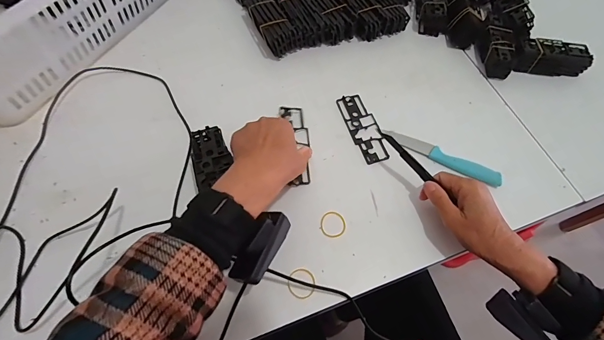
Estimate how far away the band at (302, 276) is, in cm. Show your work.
Edge pixels: (301, 267), (301, 299)
Real span across the view ≈ 3.6 cm
Span in the image = 299 − 267 = 32 px
Focal length ≈ 330 px
Distance = focal length × real span ÷ span in the image = 330 × 3.6 ÷ 32 = 37.1 cm
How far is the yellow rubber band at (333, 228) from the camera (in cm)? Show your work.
Edge pixels: (332, 211), (332, 238)
Real span across the view ≈ 3.3 cm
Span in the image = 238 − 211 = 27 px
Distance = focal length × real span ÷ span in the image = 330 × 3.3 ÷ 27 = 40.3 cm
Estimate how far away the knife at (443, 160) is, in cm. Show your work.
Edge pixels: (383, 132), (502, 182)
Real span across the view ≈ 18.3 cm
Span in the image = √((502 − 383)² + (182 − 132)²) = 129 px
Distance = focal length × real span ÷ span in the image = 330 × 18.3 ÷ 129 = 46.8 cm
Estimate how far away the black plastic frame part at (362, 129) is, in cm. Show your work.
Edge pixels: (348, 95), (378, 162)
Real span across the view ≈ 10.9 cm
Span in the image = √((378 − 348)² + (162 − 95)²) = 73 px
Distance = focal length × real span ÷ span in the image = 330 × 10.9 ÷ 73 = 49.3 cm
